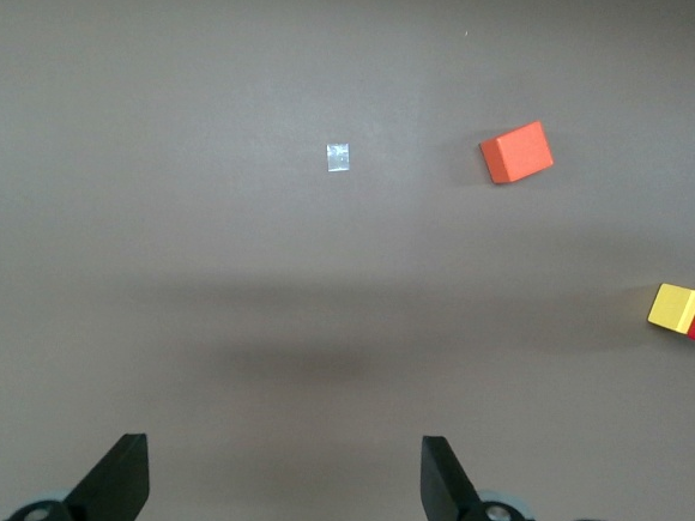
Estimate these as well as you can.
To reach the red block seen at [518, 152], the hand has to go right.
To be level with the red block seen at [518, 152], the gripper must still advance thirty-four centimetres.
